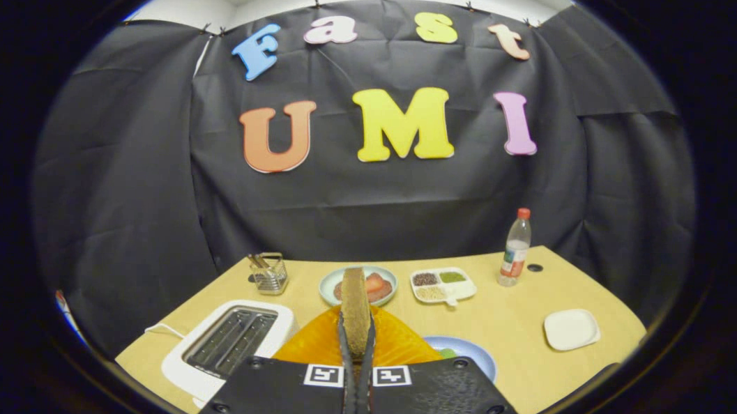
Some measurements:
Query: So how far is the red-capped bottle located at (516, 248) from the white toaster located at (227, 346) in millimeters? Reply in plain English.
Result: Roughly 602 mm.
Query: What's the range from the camera to the white toaster located at (227, 346) in millimeters? Reply in plain English.
Result: Close to 157 mm.
Query: Measure the straight-line distance from the orange mat located at (394, 341) to point (475, 353). (Unit: millimeters) Reply in plain English.
Result: ~318 mm
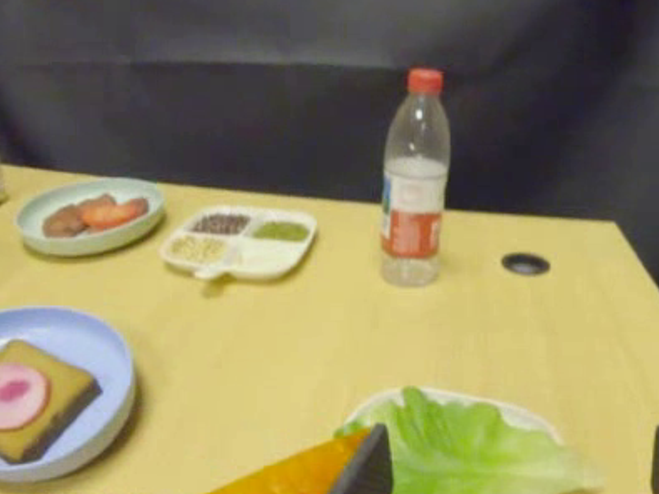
Query: So how far is the wooden table located at (466, 319) from the leafy greens located at (469, 469) in millimeters? Reply in plain English.
Result: Roughly 206 mm.
Query: What's the range from the camera to the leafy greens located at (469, 469) in millimeters? Reply in plain English.
Result: Close to 293 mm.
Query: Measure the straight-line distance from point (367, 162) to the green plate located at (90, 216). (Unit: millimeters) Reply in plain English.
Result: ~458 mm
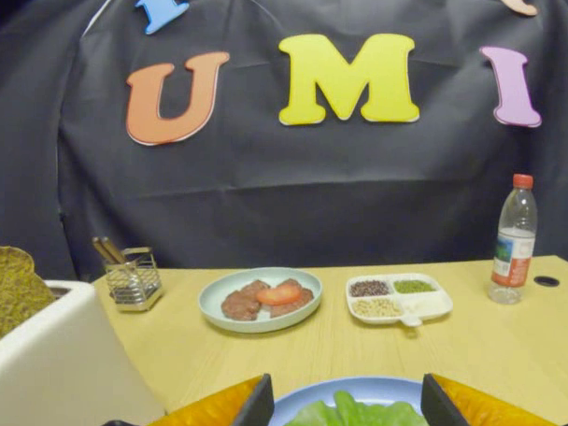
Query: So how far is the tabletop located at (499, 347) from the tomato slice located at (288, 294) in millimeters? Reply in plain English.
Result: Roughly 324 mm.
Query: What's the range from the camera to the tabletop located at (499, 347) in millimeters? Reply in plain English.
Result: Close to 260 mm.
Query: Measure the straight-line distance from point (382, 321) to point (484, 218). (Unit: millimeters) Reply in plain English.
Result: ~548 mm
